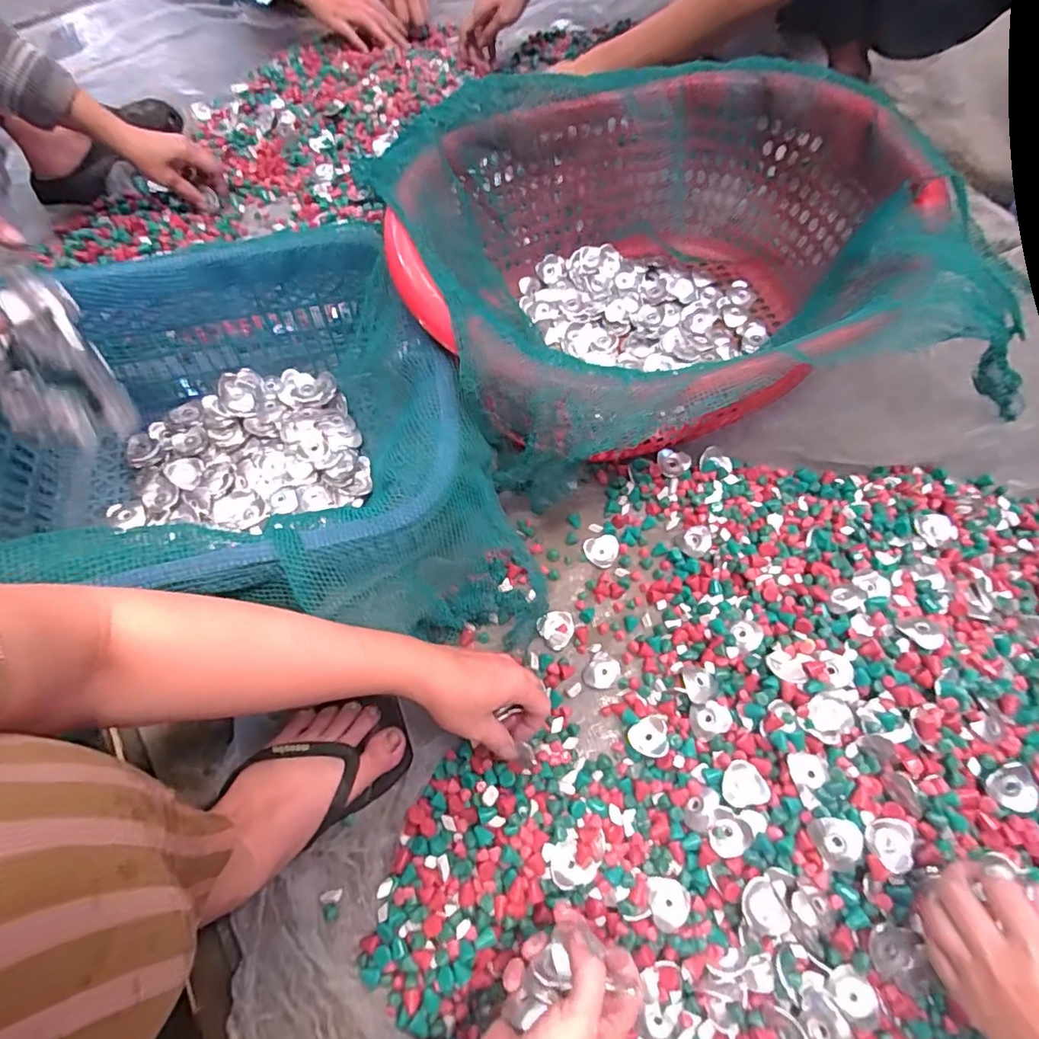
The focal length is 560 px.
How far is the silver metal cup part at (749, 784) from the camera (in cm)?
46.4
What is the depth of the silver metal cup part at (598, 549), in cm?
59.3
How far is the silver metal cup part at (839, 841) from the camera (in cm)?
43.5
